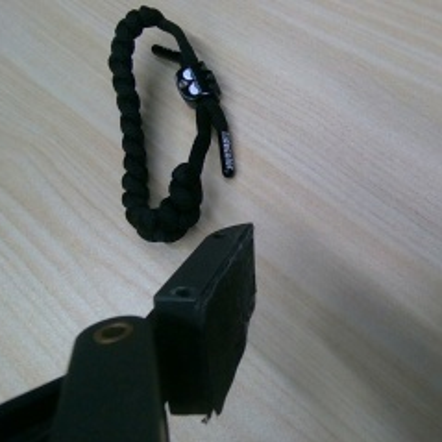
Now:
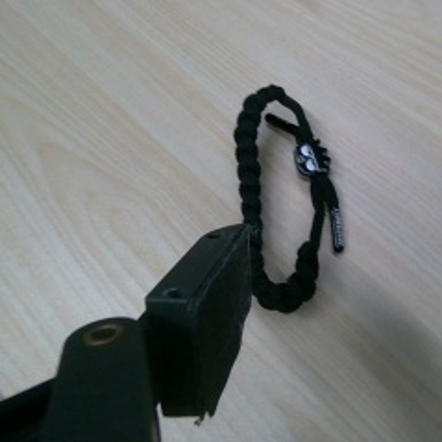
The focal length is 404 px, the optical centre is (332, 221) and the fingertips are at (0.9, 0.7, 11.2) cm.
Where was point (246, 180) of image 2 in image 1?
[125, 111]
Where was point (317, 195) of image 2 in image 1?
[202, 119]
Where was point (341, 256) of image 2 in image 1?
[232, 181]
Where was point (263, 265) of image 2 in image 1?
[148, 197]
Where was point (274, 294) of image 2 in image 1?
[147, 222]
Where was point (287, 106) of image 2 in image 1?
[167, 30]
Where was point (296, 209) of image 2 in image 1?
[177, 132]
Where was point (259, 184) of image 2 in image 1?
[140, 114]
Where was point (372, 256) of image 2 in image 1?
[267, 179]
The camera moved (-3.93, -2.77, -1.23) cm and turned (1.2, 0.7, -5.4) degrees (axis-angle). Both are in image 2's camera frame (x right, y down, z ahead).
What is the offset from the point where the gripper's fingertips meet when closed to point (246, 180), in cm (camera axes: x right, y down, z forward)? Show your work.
Match in image 1: (125, 111)
Lens distortion: small
Corrected for the turn = (125, 111) rotated by (-1.2, -0.7, 5.4) degrees = (131, 100)
Parallax in x = 131 − 246 = -115 px
Pixels from centre = 131 − 332 = -201 px
Depth = (focal length × move right − pixels from centre × move ahead) ÷ parallax = (404 × (-3.93) − (-201) × (-1.23)) ÷ (-115) = (-1587.72 − 247.23) ÷ (-115) = -1834.95 ÷ (-115) = 16.0 cm
Right of the camera = (x − centre x) × depth ÷ focal length = (246 − 332) × 16.0 ÷ 404 = -3.4 cm
Down from the camera = (y − centre y) × depth ÷ focal length = (180 − 221) × 16.0 ÷ 404 = -1.6 cm
Offset = (right, down, depth) − fingertips = (-3.4, -1.6, 16.0) − (0.9, 0.7, 11.2) = (-4.3, -2.3, 4.8) cm
Between the fingers? no
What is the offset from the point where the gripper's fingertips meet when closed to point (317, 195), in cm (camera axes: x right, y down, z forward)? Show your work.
Match in image 1: (202, 119)
Lens distortion: small
Corrected for the turn = (202, 119) rotated by (-1.2, -0.7, 5.4) degrees = (207, 116)
Parallax in x = 207 − 317 = -110 px
Pixels from centre = 207 − 332 = -125 px
Depth = (focal length × move right − pixels from centre × move ahead) ÷ parallax = (404 × (-3.93) − (-125) × (-1.23)) ÷ (-110) = (-1587.72 − 153.75) ÷ (-110) = -1741.47 ÷ (-110) = 15.8 cm
Right of the camera = (x − centre x) × depth ÷ focal length = (317 − 332) × 15.8 ÷ 404 = -0.6 cm
Down from the camera = (y − centre y) × depth ÷ focal length = (195 − 221) × 15.8 ÷ 404 = -1.0 cm
Offset = (right, down, depth) − fingertips = (-0.6, -1.0, 15.8) − (0.9, 0.7, 11.2) = (-1.5, -1.7, 4.6) cm
Between the fingers? no
